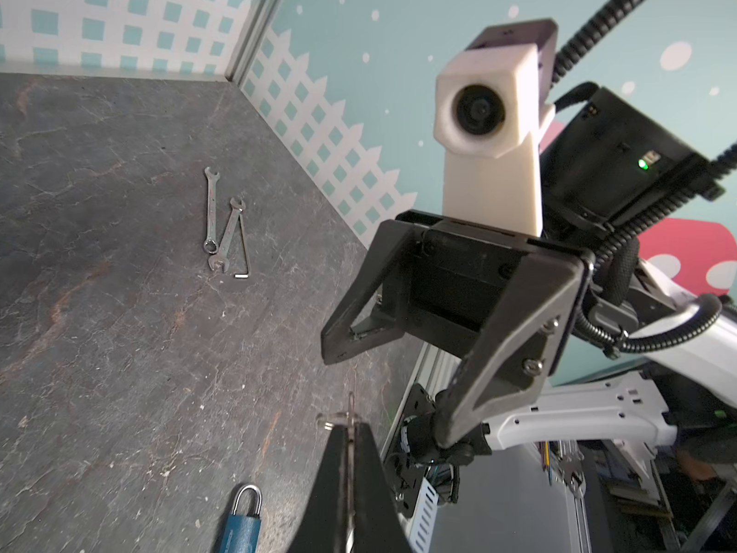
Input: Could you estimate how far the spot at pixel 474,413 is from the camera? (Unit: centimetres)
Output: About 11.6 cm.
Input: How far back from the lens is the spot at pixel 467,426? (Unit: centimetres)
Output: The depth is 11.4 cm.
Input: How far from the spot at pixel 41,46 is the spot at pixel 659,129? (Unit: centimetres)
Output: Just about 70.3 cm.
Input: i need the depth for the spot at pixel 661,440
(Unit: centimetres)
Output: Close to 36.1 cm.
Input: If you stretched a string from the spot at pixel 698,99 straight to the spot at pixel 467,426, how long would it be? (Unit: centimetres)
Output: ~62.3 cm
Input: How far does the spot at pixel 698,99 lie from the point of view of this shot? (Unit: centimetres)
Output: About 46.2 cm from the camera.
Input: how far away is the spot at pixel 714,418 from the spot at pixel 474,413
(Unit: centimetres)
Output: About 38.5 cm, straight-line.
